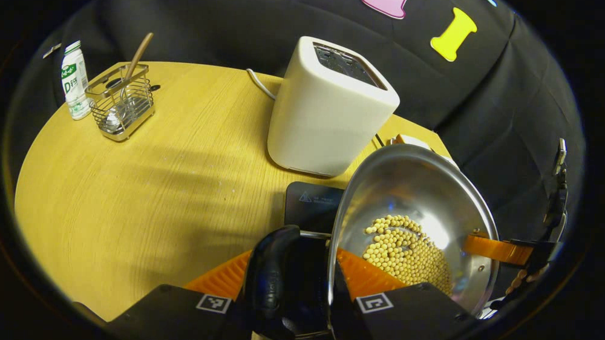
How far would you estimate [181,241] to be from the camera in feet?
0.551

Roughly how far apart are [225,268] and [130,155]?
0.244 metres

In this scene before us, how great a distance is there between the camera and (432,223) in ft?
0.717

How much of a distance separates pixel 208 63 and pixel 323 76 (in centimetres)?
46.9

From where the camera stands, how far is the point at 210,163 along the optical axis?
24.0 cm

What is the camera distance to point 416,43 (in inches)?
16.38

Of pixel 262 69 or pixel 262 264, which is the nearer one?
pixel 262 264

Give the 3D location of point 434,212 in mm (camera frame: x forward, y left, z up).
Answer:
(219, -184, -69)

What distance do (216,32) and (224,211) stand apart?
0.511m

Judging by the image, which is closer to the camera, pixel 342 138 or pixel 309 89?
pixel 309 89

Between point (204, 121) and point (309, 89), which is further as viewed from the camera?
point (204, 121)

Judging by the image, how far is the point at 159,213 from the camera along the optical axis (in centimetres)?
17.5

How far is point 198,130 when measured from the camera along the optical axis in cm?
26.9

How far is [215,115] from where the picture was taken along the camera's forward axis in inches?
11.88

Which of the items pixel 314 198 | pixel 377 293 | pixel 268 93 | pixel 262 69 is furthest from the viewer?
pixel 262 69

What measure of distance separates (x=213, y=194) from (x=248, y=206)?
0.155 ft

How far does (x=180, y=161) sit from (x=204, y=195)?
68mm

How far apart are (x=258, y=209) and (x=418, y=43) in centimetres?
70.4

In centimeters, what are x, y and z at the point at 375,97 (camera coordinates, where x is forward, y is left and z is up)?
(17.4, -7.5, 8.2)

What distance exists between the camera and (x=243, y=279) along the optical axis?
0.282 feet

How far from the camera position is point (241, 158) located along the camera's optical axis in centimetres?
26.4

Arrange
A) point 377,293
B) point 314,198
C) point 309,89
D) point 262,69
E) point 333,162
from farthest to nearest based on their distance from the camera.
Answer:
point 262,69 → point 333,162 → point 314,198 → point 309,89 → point 377,293

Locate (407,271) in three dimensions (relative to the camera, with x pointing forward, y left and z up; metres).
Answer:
(0.173, -0.124, -0.135)
